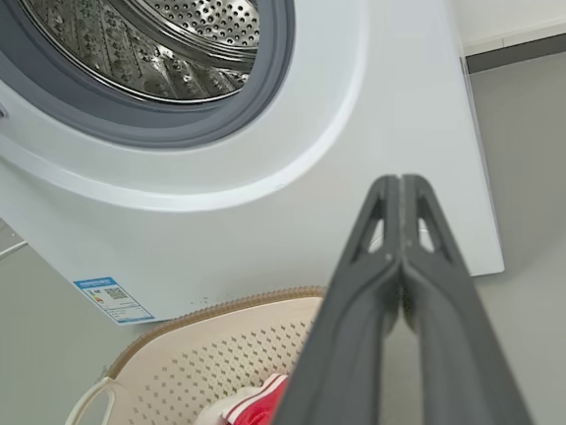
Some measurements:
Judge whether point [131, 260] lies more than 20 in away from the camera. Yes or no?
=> Yes.
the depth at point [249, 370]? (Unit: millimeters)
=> About 668 mm.
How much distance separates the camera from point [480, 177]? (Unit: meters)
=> About 0.505 m.
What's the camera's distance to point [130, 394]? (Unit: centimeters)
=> About 62.5 cm.
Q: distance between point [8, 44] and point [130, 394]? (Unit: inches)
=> About 15.9 in.
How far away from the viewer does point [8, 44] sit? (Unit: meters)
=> About 0.560 m.
